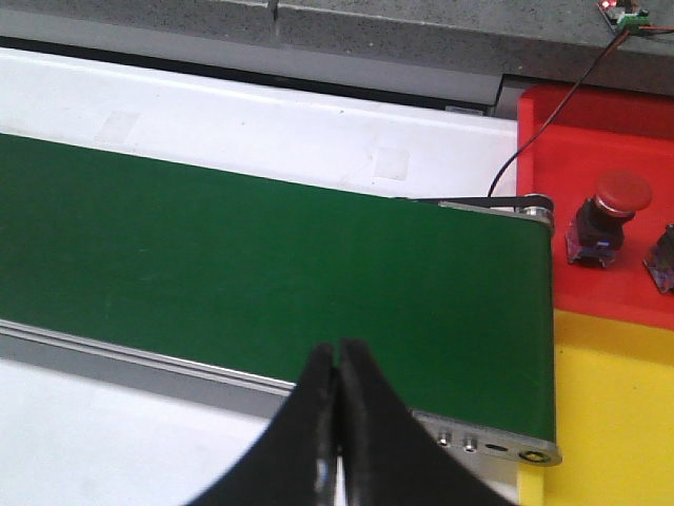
Q1. Depth check: which is nearer the camera, the point at 598,246 or the point at 263,270?
A1. the point at 263,270

Q2. camera to the point at 636,314 distance pls
A2. 0.357m

Q3. How far is it from the point at 527,318 over to the point at 636,314?
A3. 0.102m

Q4. Can you tell if the point at 73,315 is more than 0.1m away from the camera? True or false?
A4. true

